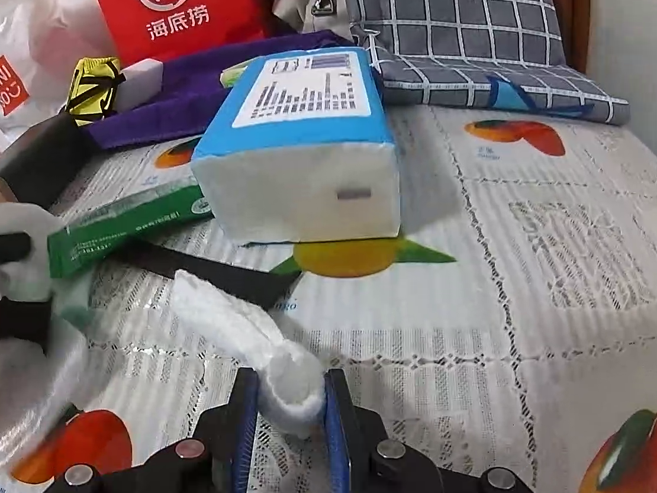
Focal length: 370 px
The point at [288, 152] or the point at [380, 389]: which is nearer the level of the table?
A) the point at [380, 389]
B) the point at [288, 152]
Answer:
A)
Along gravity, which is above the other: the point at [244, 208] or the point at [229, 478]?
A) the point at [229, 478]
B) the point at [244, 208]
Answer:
A)
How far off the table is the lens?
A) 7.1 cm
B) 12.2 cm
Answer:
B)
